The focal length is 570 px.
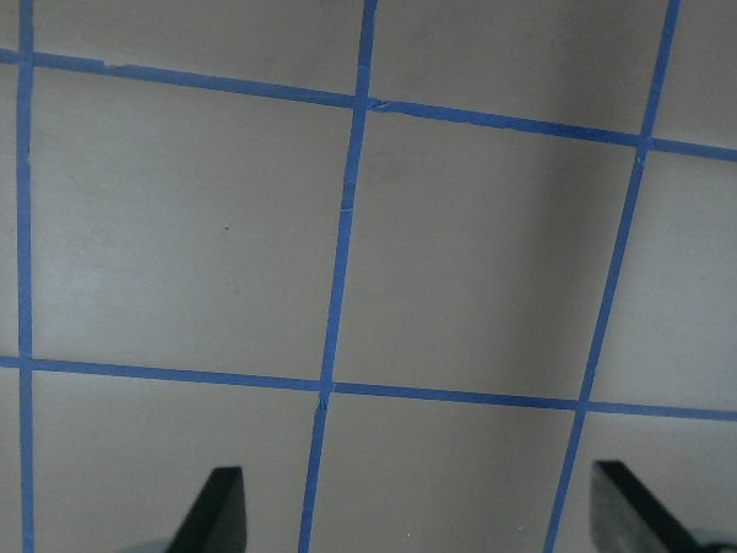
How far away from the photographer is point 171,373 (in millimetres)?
481

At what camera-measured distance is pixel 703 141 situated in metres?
0.475

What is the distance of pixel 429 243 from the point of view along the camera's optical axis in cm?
47.4

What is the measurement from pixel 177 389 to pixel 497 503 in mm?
314

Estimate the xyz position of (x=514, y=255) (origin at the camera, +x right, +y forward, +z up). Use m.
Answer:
(0.124, 0.484, 0.018)

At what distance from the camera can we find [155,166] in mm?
439

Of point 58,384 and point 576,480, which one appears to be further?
point 576,480

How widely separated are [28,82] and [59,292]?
160mm

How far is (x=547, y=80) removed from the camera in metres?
0.451

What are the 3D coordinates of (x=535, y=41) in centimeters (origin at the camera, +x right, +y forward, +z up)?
(13.0, 44.3, 18.4)

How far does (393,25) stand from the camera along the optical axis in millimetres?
430

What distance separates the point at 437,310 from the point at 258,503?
0.239 meters

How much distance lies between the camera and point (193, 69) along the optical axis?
0.425m

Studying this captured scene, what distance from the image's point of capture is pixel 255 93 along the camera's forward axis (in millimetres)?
433

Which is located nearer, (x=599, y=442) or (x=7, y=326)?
(x=7, y=326)

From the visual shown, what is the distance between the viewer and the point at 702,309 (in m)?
0.513

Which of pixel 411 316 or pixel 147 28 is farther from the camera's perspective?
pixel 411 316

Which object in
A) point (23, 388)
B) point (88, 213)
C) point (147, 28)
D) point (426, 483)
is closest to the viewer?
point (147, 28)

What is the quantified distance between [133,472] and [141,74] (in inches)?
13.10

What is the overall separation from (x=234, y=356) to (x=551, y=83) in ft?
1.118

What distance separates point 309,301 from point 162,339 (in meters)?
0.125

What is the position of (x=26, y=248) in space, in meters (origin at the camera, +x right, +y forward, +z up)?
(-0.267, 0.445, 0.022)

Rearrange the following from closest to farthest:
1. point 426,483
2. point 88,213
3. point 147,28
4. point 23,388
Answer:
point 147,28 < point 88,213 < point 23,388 < point 426,483
